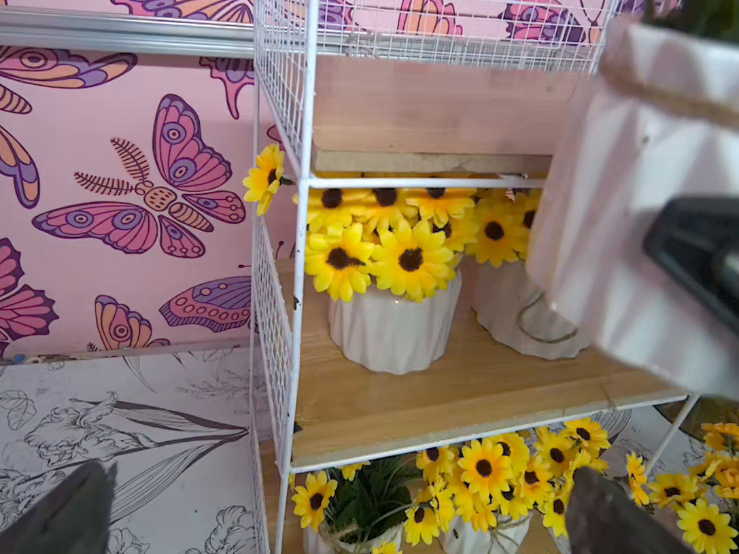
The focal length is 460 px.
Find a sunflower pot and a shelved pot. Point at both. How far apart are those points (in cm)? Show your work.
Sunflower pot: at (390, 332), depth ≈ 29.4 cm
Shelved pot: at (485, 552), depth ≈ 41.8 cm
Gap across the image ≈ 23.8 cm
Depth gap = 41.8 − 29.4 = 12.4 cm
Distance = √(gap across the image² + depth gap²) = √(23.8² + 12.4²) = 26.8 cm
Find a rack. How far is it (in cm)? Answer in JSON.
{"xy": [494, 31], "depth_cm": 57.6}
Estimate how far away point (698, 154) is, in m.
0.102
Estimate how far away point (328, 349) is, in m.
0.329
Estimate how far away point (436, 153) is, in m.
0.187
